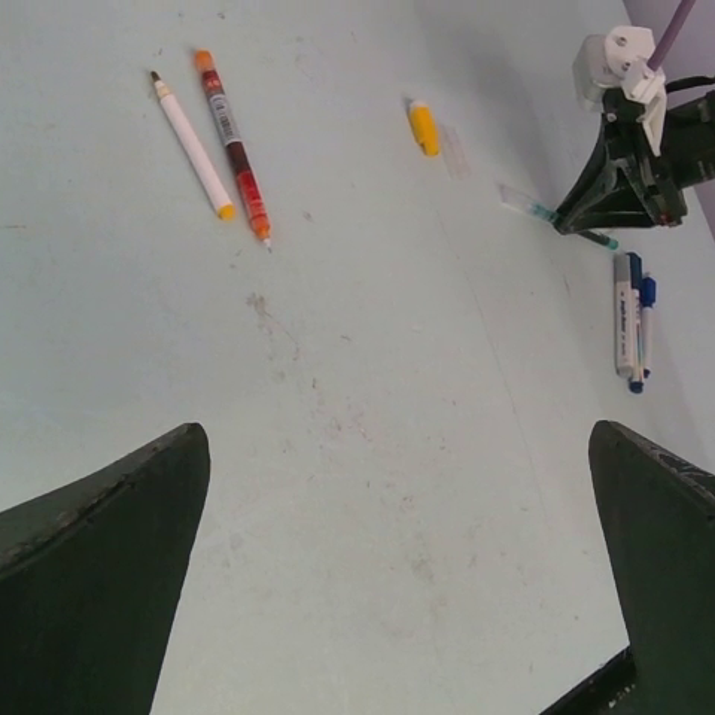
[request] In the camera view, does sliding the red pen at (206, 66) toward the yellow cap at (420, 112) mean moving it right or left? Answer in JSON.
[reply] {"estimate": "right"}
[request] With the origin at the white pen at (197, 152) and x increasing to the right in the image, is the yellow cap at (420, 112)'s x coordinate negative or positive? Answer in JSON.
[reply] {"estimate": "positive"}
[request] Seen from the wrist camera, if the red pen at (206, 66) were carried over to a box held by the gripper, which way would the red pen at (206, 66) move, right or left? Answer in JSON.
[reply] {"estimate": "right"}
[request] To get the white pen at (197, 152) more centred, should the arm rotate the camera a bit right? Answer in JSON.
[reply] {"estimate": "no"}
